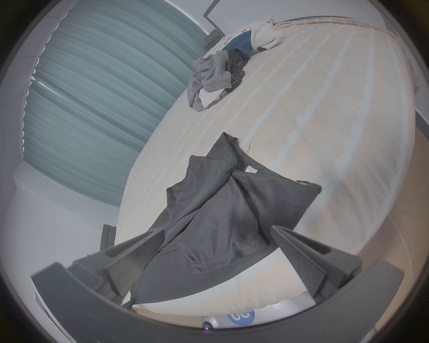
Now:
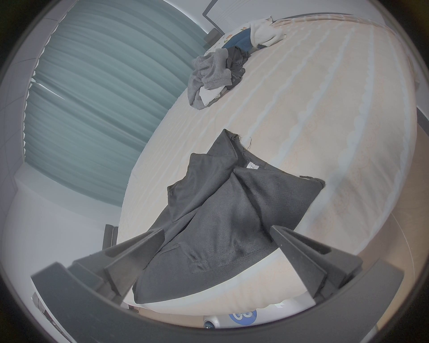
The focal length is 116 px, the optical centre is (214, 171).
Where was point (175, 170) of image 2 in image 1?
[175, 171]
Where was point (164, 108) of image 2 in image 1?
[163, 108]
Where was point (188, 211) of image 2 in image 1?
[187, 213]
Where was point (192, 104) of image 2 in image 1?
[191, 106]
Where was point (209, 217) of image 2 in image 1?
[208, 219]
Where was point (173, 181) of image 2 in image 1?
[172, 183]
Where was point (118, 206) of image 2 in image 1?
[117, 206]
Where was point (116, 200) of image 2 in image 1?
[114, 200]
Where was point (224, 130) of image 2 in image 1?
[224, 133]
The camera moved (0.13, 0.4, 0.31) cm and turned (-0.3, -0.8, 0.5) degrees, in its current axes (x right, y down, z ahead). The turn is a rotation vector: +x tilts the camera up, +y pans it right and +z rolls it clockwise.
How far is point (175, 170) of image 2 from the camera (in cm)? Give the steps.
Match in image 1: (175, 171)
Lens distortion: small
With the camera's turn undone = (175, 171) rotated by (0.3, 0.8, -0.5) degrees = (177, 171)
Disparity in x = 177 − 175 = 2 px, too small to triangulate
Depth ≈ 34.2 cm
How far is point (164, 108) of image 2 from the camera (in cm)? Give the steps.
Match in image 1: (163, 108)
Lens distortion: too large to triangulate
Depth ≈ 133.9 cm
